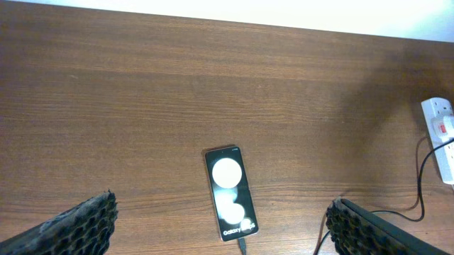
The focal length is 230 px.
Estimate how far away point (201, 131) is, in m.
0.463
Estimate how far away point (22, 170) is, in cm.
38.7
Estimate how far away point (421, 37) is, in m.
0.649
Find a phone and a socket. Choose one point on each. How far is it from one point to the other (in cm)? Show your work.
Phone: at (237, 219), depth ≈ 42.2 cm
Socket: at (437, 107), depth ≈ 56.2 cm
Difference across the image ≈ 54.6 cm
Depth difference = 56.2 - 42.2 = 14.0 cm
Distance = sqrt(difference across the image^2 + depth difference^2) = sqrt(54.6^2 + 14.0^2) = 56.4 cm
